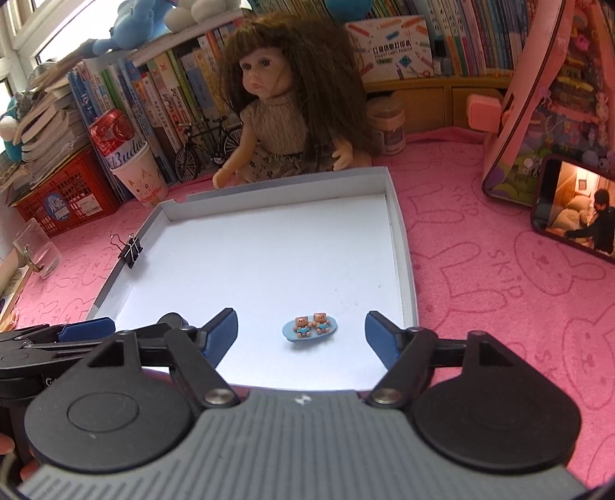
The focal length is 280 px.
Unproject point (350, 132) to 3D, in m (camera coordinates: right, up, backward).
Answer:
(0.055, 0.132, -0.318)

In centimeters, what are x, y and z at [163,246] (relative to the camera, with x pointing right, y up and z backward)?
(-18.1, -0.2, -33.8)

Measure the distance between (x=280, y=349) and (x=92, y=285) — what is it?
0.311 m

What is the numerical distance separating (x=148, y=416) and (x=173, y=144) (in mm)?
507

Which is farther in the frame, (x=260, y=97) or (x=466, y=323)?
(x=260, y=97)

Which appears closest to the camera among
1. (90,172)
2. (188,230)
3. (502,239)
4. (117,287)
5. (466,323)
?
(466,323)

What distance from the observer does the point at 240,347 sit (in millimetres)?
216

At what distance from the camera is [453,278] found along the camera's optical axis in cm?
21.4

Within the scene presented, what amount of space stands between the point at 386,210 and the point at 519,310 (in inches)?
6.51

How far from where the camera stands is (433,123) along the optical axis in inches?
14.91

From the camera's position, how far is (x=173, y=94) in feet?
1.306

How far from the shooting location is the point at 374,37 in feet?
1.025

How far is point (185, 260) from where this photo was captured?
0.308 m

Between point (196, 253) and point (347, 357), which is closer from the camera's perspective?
point (347, 357)

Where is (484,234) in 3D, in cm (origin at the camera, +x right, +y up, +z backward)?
(17.3, 1.0, -23.6)

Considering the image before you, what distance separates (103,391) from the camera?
0.048 metres

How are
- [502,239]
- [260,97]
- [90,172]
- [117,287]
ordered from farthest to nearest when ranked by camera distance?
[90,172]
[260,97]
[117,287]
[502,239]

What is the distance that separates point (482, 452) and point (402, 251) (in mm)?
185

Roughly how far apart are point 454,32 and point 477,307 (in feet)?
1.262

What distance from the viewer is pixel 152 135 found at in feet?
1.438

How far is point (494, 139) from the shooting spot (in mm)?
256

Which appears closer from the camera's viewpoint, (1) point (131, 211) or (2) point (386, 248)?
(2) point (386, 248)
